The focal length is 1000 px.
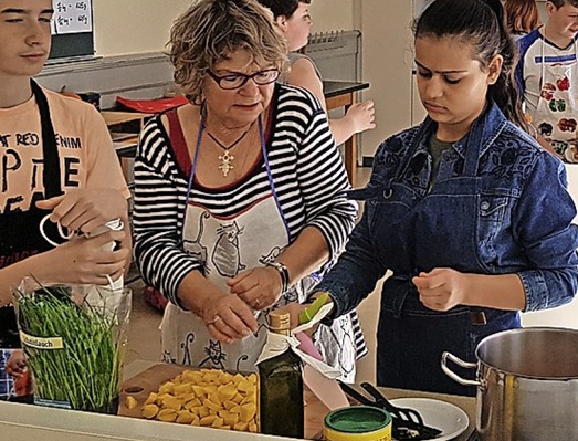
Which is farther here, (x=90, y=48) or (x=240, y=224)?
(x=90, y=48)

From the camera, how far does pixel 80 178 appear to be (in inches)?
71.6

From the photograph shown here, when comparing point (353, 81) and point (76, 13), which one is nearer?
point (76, 13)

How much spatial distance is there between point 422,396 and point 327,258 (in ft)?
1.57

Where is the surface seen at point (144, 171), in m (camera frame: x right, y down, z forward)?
(-0.31, -0.10, 2.11)

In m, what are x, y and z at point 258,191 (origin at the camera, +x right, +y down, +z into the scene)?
(-0.06, -0.06, 2.08)

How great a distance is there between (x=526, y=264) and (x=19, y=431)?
47.2 inches

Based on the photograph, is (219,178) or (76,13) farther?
(76,13)

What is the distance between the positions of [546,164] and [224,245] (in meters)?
0.69

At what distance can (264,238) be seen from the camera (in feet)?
6.86

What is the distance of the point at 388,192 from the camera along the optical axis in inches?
75.1

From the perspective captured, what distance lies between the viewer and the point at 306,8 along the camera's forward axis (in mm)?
3725

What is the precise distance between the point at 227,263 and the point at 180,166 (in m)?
0.23

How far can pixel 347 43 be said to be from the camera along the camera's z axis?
8.47 metres

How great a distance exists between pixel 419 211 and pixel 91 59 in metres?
4.03

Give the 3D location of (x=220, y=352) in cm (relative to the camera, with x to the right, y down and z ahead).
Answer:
(-15, 28, 212)

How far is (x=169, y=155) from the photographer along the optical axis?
6.88 feet

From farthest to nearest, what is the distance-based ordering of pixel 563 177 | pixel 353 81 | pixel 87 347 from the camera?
1. pixel 353 81
2. pixel 563 177
3. pixel 87 347

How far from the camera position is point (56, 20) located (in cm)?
526

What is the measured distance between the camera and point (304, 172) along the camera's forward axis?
82.3 inches

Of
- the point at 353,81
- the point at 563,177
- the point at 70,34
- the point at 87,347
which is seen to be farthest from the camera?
the point at 353,81

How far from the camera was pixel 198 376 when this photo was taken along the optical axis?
166cm

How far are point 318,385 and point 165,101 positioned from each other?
438 centimetres
